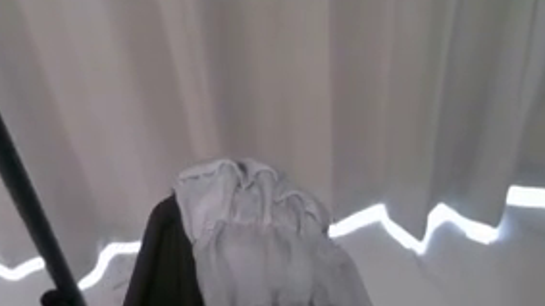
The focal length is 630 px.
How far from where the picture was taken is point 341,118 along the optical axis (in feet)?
4.574

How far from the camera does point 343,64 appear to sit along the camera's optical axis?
1.302 metres

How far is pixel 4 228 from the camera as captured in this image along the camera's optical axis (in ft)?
4.821

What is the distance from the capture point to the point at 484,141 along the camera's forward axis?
1.462 metres

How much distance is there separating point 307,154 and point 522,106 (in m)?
0.432

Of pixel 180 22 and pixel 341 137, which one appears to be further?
pixel 341 137

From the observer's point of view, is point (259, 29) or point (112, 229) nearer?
point (259, 29)

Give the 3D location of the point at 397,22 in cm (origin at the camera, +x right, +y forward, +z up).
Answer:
(22.2, 124.8, 23.5)

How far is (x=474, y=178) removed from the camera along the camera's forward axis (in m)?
1.538

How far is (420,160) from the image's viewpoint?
4.795ft

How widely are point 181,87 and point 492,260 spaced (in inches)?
32.31

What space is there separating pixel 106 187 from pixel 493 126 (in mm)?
850

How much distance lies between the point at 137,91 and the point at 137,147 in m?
0.150

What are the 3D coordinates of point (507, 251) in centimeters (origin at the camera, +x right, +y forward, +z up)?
(53.4, 155.0, -23.3)

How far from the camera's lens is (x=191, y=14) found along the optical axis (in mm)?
1169

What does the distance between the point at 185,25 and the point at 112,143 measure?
32.8 centimetres

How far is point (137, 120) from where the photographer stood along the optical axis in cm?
131.8

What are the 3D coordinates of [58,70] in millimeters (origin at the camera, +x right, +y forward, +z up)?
(-417, 1207, 165)

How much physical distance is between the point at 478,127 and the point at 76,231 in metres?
0.940

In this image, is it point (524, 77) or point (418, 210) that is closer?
point (524, 77)

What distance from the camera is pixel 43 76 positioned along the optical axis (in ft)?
3.975
